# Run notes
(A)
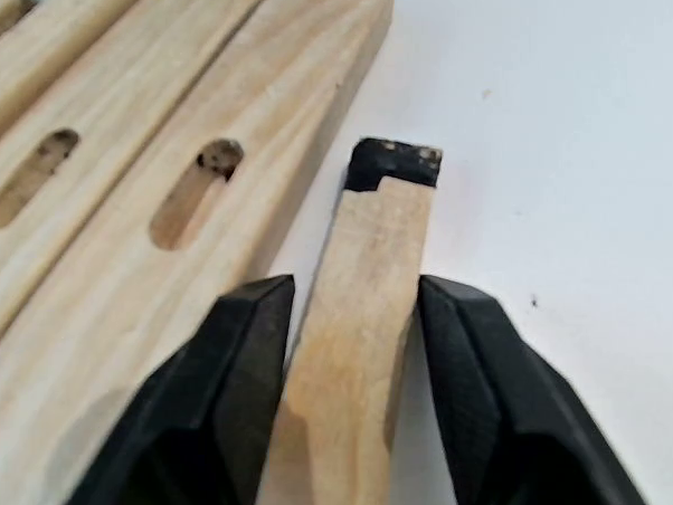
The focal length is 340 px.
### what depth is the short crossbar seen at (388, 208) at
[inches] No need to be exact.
about 4 inches

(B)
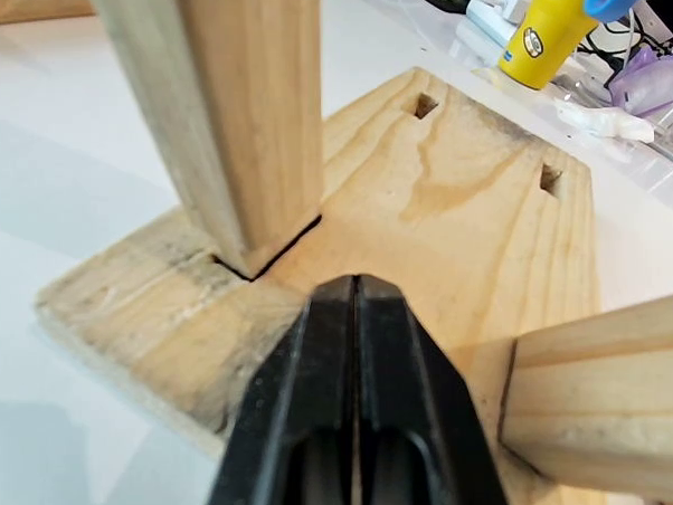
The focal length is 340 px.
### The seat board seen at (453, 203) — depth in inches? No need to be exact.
about 6 inches

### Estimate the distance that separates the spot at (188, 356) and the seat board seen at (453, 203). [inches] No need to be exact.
about 4 inches

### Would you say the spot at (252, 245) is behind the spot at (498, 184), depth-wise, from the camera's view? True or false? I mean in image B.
false

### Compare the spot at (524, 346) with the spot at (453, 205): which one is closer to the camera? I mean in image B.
the spot at (524, 346)

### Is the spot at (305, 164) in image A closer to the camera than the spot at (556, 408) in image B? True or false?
false

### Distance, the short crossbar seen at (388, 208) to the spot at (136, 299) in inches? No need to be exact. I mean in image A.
about 3 inches

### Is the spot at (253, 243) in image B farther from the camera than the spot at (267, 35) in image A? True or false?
false

